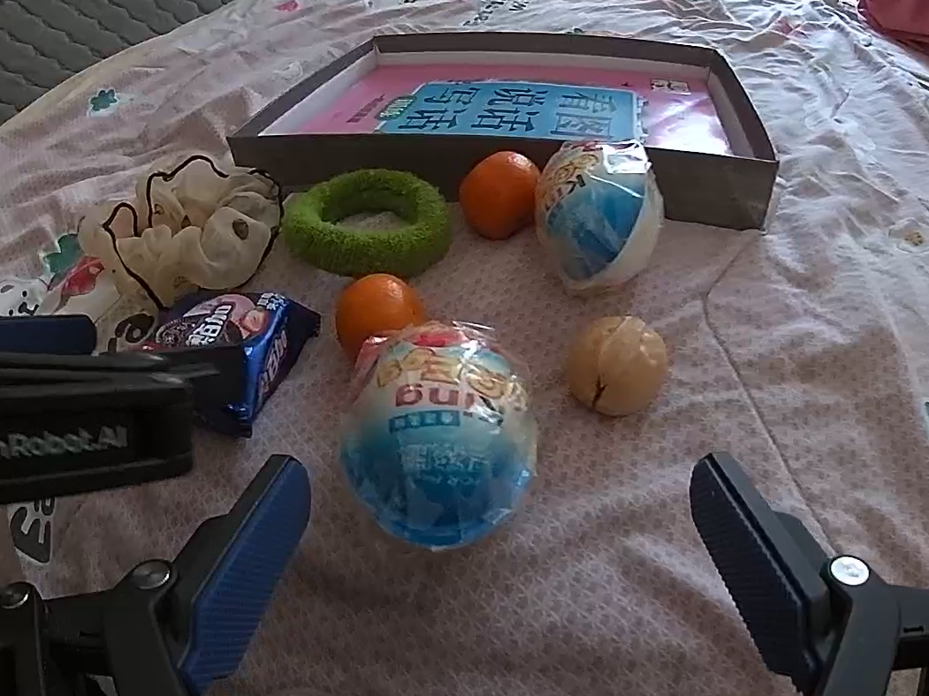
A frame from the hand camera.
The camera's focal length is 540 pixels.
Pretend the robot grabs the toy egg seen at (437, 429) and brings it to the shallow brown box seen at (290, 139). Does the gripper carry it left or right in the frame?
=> left
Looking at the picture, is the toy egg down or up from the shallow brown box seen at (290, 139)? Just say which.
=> down
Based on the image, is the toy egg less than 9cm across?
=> yep
